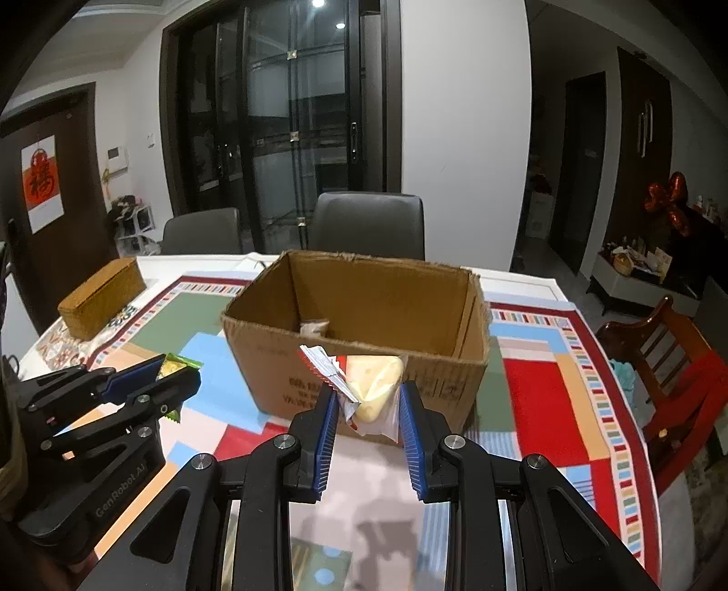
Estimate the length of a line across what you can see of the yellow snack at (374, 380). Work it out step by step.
Physical size ≈ 2.9 cm
Edge pixels: (374, 355), (374, 420)
Size in the image = 420 − 355 = 65 px
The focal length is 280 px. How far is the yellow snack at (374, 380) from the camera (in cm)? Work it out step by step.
Distance = focal length × physical size ÷ size in the image = 280 × 2.9 ÷ 65 = 12.5 cm
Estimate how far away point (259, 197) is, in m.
1.543
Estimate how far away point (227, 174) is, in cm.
150.3
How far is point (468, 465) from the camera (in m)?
0.063
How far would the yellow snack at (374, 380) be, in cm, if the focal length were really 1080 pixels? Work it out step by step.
Distance = focal length × physical size ÷ size in the image = 1080 × 2.9 ÷ 65 = 48.2 cm
